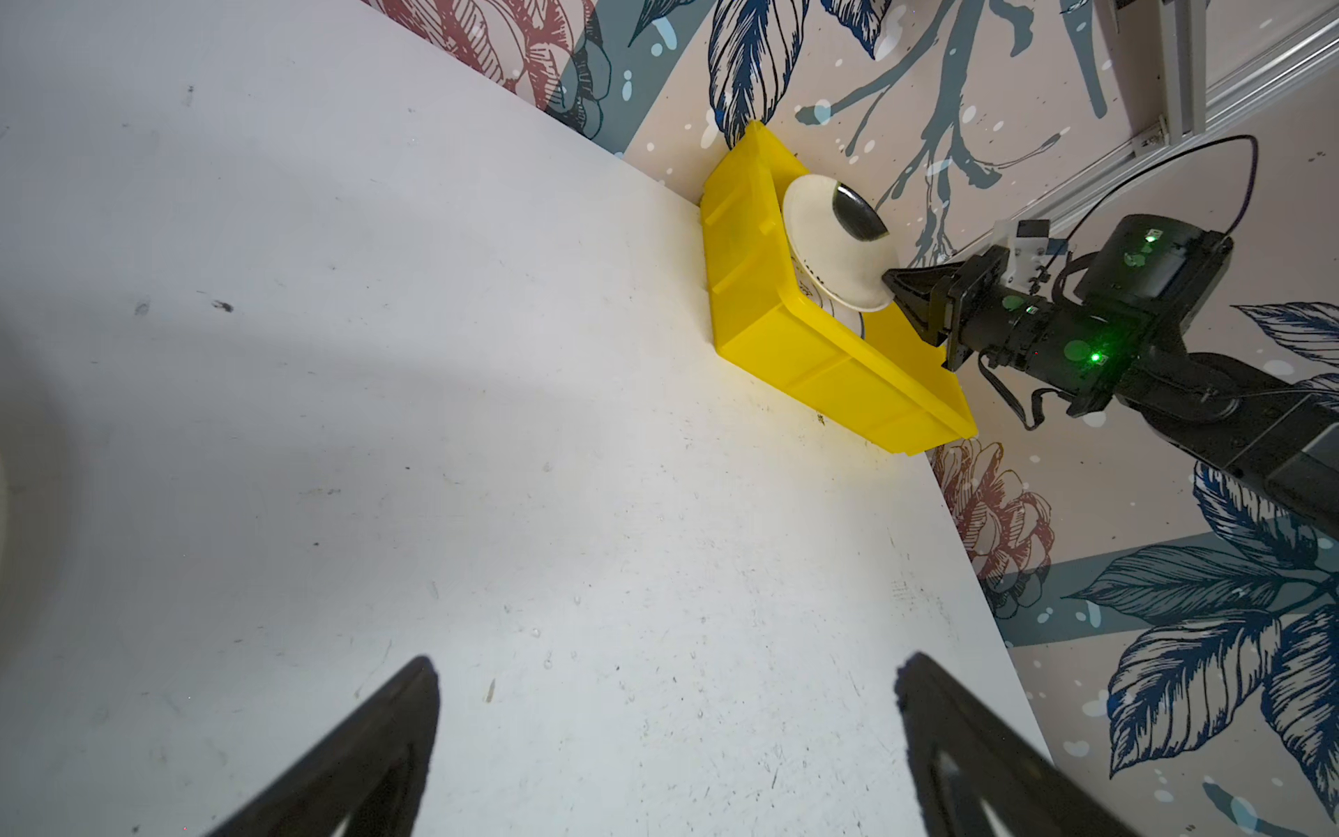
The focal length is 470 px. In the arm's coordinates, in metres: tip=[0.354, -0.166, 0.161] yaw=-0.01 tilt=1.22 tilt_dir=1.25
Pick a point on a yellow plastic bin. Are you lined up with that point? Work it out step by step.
Yellow plastic bin: pixel (881, 385)
Where the gripper would land if lowered straight down: (419, 731)
Error right in the picture ≈ 0.338 m
Error up in the picture ≈ 0.282 m
Picture right, in the arm's axes = (cos(yaw), sin(yaw)) = (cos(-0.01), sin(-0.01)) = (1.000, -0.010)
Picture up, in the arm's axes = (-sin(yaw), cos(yaw)) = (0.010, 1.000)
Move = error right × picture right + error up × picture up = 0.338 × (1.000, -0.010) + 0.282 × (0.010, 1.000) = (0.341, 0.279) m
Target = tip + move = (0.354, -0.166) + (0.341, 0.279) = (0.695, 0.113) m
Length of the move = √(0.341² + 0.279²) = 0.441 m
Lined up (within 0.02 m)? 0.441 ≥ 0.02, so no
